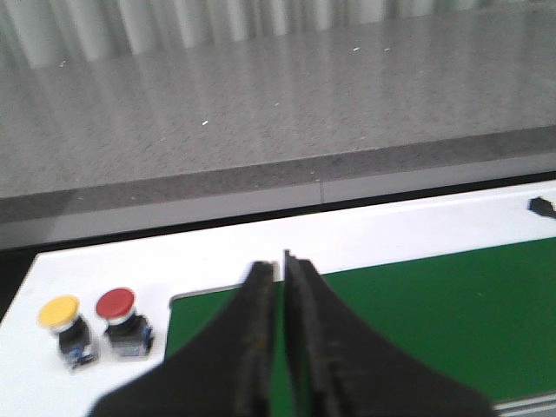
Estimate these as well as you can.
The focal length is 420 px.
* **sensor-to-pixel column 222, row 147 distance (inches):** 24.3
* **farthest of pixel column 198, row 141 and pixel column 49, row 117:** pixel column 49, row 117
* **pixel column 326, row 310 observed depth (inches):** 3.3
